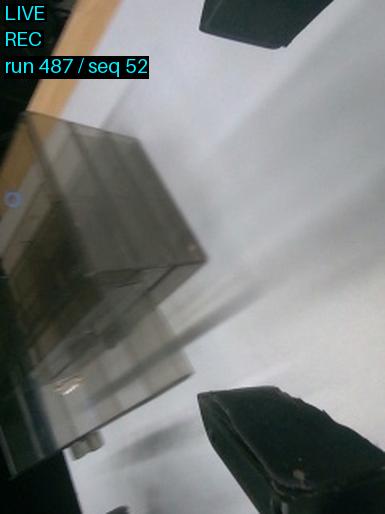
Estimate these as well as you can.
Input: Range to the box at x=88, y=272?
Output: 0.189 meters, roughly.
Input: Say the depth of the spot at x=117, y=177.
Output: Depth: 0.259 meters.
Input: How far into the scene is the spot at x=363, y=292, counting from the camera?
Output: It's about 0.203 meters away.
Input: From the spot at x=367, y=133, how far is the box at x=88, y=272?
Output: Estimated: 0.174 meters.
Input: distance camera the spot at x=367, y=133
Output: Roughly 0.195 meters.
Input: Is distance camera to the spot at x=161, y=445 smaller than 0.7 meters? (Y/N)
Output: Y
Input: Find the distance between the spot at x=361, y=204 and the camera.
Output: Estimated at 0.200 meters.
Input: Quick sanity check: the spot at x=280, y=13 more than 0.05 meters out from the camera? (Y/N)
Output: Y
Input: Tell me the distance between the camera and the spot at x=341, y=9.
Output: Roughly 0.200 meters.
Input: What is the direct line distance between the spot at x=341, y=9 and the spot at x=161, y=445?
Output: About 0.358 meters apart.
